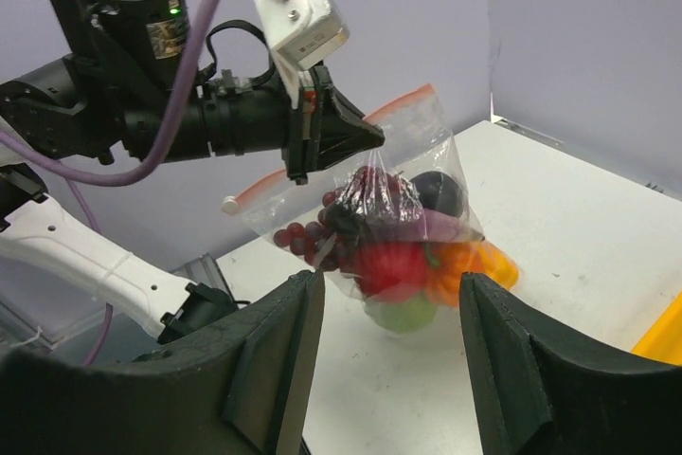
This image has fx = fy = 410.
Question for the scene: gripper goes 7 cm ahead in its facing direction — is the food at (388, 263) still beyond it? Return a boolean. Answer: True
